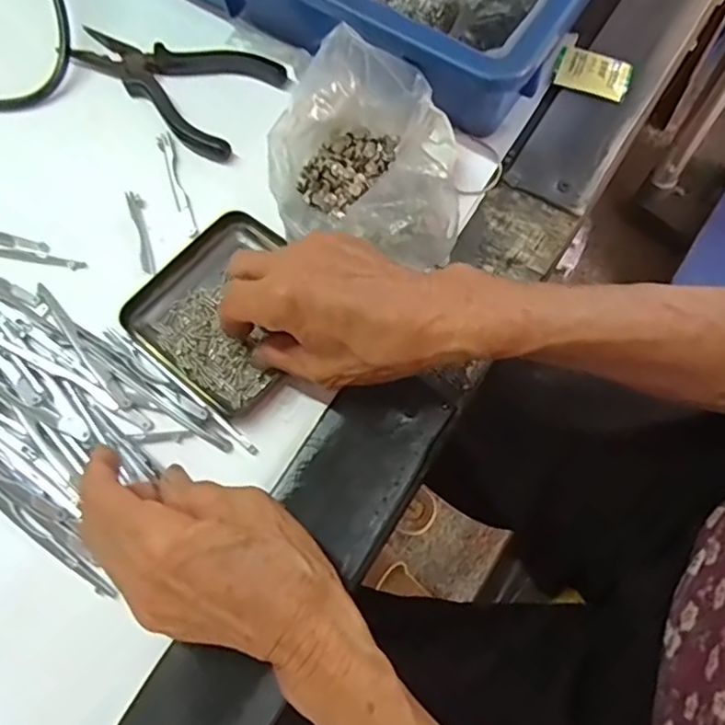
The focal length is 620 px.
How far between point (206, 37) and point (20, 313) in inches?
9.26

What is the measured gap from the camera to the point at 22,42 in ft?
1.47

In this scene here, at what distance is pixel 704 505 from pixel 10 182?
469mm

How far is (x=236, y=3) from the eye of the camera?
420 mm

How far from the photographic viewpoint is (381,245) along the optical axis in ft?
1.14

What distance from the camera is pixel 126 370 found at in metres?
0.33

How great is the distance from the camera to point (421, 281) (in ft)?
0.91

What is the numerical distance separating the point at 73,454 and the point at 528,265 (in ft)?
0.88

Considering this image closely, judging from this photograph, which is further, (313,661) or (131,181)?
(131,181)

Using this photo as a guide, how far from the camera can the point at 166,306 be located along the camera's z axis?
0.35 meters

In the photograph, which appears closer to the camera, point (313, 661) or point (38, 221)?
point (313, 661)

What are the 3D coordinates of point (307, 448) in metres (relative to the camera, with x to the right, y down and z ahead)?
(-0.027, 0.043, 0.308)

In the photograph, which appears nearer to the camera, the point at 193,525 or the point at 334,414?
the point at 193,525

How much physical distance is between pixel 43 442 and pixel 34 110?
245mm

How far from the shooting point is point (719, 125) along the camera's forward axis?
4.109ft

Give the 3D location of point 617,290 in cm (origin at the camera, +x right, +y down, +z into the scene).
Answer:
(12.1, -3.4, 29.2)

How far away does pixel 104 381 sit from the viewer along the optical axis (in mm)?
332

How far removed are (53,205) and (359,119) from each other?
0.658ft

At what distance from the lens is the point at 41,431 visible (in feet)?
1.05

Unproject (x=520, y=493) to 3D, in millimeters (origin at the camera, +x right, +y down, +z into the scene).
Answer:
(98, 82, 385)

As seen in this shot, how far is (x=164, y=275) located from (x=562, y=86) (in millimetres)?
278

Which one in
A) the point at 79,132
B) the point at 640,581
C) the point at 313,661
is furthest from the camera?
the point at 79,132

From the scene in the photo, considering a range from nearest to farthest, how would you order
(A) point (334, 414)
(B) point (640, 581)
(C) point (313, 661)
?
(C) point (313, 661)
(A) point (334, 414)
(B) point (640, 581)
